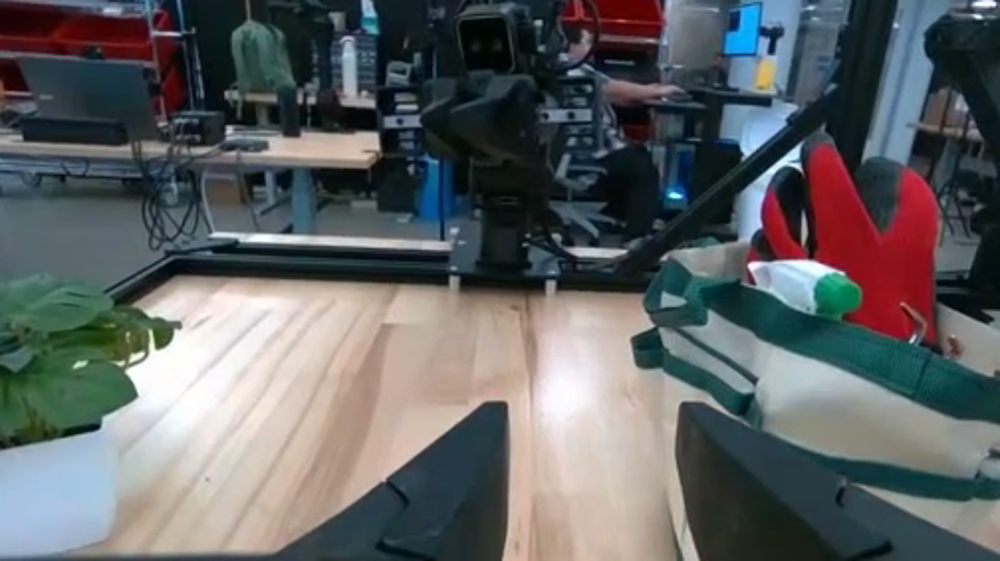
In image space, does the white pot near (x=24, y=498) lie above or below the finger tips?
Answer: Below.
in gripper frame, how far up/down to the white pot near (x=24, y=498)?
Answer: Down: 12.2 centimeters.
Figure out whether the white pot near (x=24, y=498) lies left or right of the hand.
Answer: Left.
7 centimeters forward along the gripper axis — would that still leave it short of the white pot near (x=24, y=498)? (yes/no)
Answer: Yes.
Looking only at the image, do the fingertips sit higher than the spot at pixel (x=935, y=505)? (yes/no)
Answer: Yes.
